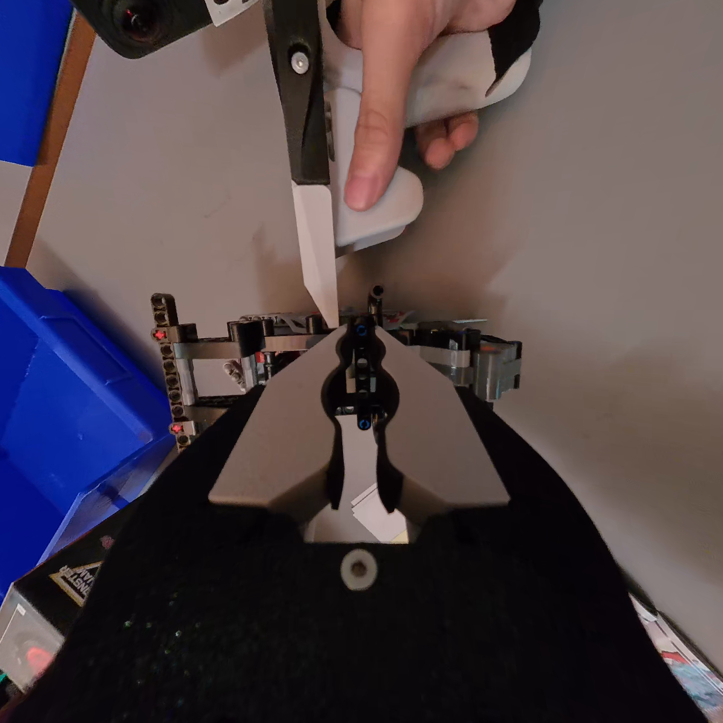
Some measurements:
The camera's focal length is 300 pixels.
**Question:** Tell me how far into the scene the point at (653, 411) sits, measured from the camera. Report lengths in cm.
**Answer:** 18.8

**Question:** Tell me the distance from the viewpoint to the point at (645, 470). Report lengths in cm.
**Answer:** 19.7

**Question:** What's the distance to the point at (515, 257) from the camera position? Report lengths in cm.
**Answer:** 19.0

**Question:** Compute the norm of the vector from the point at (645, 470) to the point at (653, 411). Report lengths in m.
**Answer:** 0.041

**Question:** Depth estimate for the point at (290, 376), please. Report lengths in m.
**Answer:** 0.101

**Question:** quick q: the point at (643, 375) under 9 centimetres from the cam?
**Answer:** no

